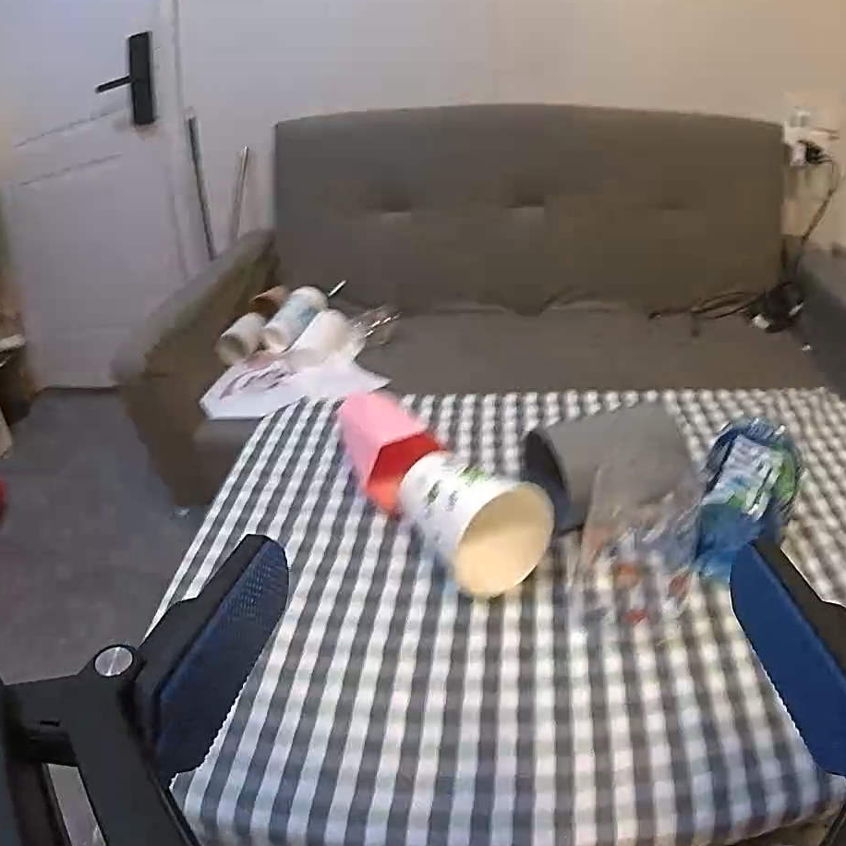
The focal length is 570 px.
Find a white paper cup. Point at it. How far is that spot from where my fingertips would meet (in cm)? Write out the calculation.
Where the fingertips would meet: pixel (506, 532), depth ~ 13.1 cm
White paper cup: pixel (485, 525), depth ~ 32.7 cm
Forward = object depth - fingertip depth = 32.7 - 13.1 = 19.6 cm
Right of the fingertips ~ -1.3 cm
Down from the fingertips ~ 4.8 cm
Total distance = sqrt(forward**2 + right**2 + down**2) = sqrt(19.6**2 + (-1.3)**2 + 4.8**2) = 20.2 cm
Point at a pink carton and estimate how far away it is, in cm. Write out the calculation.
Location: (382, 437)
Edges: (356, 472), (409, 413)
Span in the image = sqrt((409 - 356)**2 + (472 - 413)**2) = 79 px
True span ~ 5.6 cm
Distance from the camera = focal length * true span / span in the image = 570 * 5.6 / 79 = 40.4 cm
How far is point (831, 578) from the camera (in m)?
0.318
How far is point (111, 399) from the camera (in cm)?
149.3
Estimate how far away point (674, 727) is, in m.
0.244
